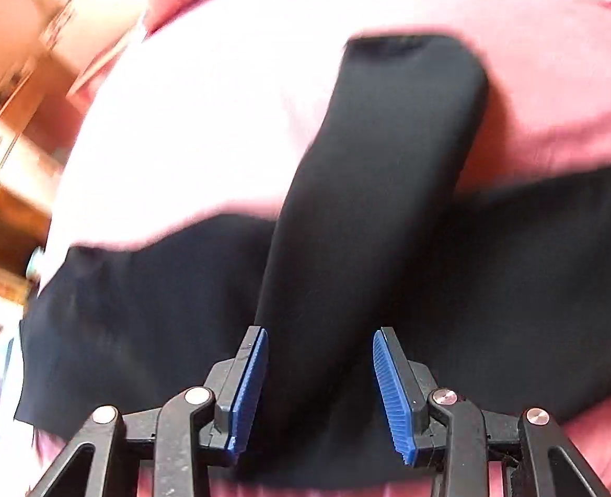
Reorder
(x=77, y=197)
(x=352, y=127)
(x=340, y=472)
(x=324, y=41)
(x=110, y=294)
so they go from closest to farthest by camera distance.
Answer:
(x=340, y=472) → (x=352, y=127) → (x=110, y=294) → (x=324, y=41) → (x=77, y=197)

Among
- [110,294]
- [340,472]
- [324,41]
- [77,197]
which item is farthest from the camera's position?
[77,197]

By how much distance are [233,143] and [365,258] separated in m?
0.22

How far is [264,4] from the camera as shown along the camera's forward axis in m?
0.50

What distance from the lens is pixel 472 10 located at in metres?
0.28

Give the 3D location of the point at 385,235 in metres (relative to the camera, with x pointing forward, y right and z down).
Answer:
(0.158, 0.040, -0.006)

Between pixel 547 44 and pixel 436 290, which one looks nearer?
pixel 436 290

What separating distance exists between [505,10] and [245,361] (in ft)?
1.55

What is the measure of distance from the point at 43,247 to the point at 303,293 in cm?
155.4

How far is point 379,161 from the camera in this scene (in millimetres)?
174

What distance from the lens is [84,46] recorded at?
1.21 meters

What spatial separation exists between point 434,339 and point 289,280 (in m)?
0.08

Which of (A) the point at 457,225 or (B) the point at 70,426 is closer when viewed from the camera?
(A) the point at 457,225

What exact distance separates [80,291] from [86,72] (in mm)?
1670

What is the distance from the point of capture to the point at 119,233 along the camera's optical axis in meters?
0.34

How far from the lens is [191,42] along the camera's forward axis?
0.55 meters

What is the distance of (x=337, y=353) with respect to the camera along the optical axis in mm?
149

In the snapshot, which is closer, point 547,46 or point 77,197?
point 547,46

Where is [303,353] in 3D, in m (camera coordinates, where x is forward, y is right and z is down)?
(0.151, -0.001, 0.051)

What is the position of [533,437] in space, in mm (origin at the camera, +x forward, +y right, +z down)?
(51, 52, 44)

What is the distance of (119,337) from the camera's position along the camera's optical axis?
22.6 centimetres

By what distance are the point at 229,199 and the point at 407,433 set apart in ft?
0.84

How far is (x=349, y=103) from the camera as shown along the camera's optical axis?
0.664ft
